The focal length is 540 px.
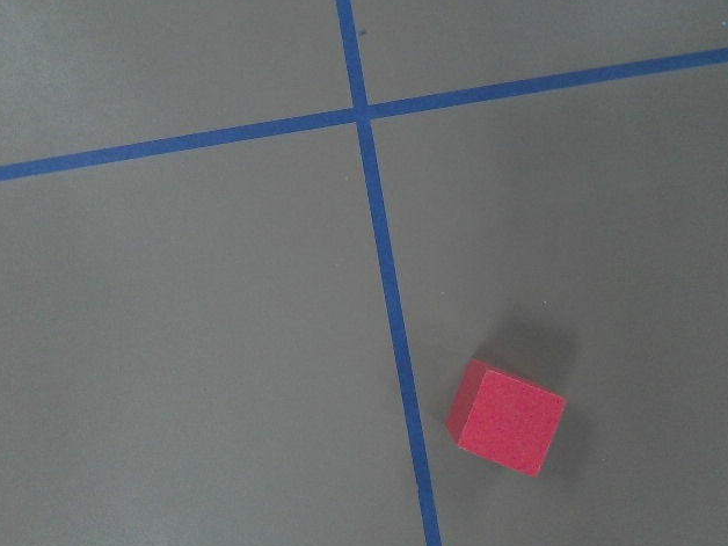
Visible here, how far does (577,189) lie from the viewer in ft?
1.207

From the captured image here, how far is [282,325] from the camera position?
366 mm

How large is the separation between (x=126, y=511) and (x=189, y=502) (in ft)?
0.141

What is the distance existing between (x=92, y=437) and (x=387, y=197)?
0.847ft

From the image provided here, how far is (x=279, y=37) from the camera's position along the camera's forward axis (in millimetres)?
370

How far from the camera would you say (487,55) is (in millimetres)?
370

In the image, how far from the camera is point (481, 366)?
33.1 cm

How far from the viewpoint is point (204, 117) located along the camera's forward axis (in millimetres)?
369

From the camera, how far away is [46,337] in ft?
1.196

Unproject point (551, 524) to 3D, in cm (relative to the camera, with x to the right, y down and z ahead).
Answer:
(12.7, 17.1, 36.3)

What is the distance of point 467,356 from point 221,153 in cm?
21.7

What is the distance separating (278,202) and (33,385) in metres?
0.208

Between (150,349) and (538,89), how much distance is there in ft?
1.046

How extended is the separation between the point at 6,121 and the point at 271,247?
0.202 meters

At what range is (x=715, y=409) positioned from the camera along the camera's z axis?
0.364m

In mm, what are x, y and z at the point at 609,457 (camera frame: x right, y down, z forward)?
(166, 125, 364)

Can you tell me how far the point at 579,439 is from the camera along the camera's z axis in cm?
36.4

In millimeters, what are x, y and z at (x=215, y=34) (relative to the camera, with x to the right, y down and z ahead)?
(-102, -164, 370)
